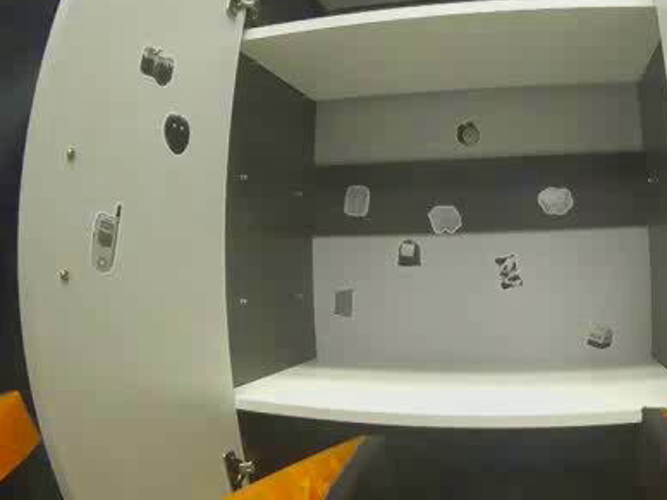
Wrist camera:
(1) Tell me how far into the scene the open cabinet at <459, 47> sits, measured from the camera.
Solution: 619 mm
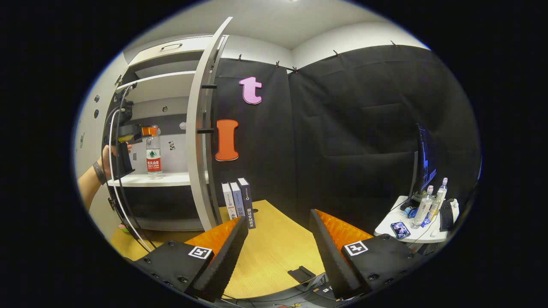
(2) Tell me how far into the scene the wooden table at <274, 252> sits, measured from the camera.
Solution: 442 mm
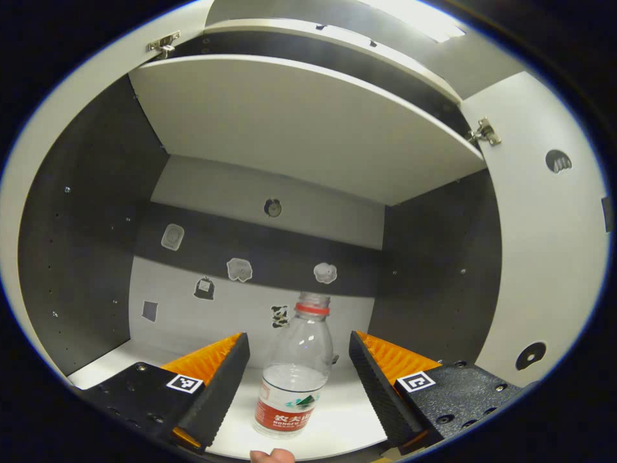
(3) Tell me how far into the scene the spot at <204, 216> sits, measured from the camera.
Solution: 330 mm
